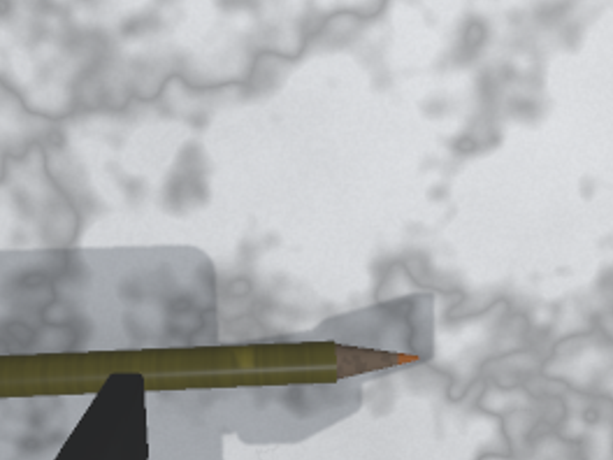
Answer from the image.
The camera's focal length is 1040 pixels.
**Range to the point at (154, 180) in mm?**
183 mm.

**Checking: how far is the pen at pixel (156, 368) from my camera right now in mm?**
185 mm.

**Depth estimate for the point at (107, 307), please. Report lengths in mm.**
189 mm.

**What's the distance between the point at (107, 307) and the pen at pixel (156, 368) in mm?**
15 mm.

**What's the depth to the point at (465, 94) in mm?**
181 mm.

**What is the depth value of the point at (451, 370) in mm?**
195 mm.

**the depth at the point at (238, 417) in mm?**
196 mm.

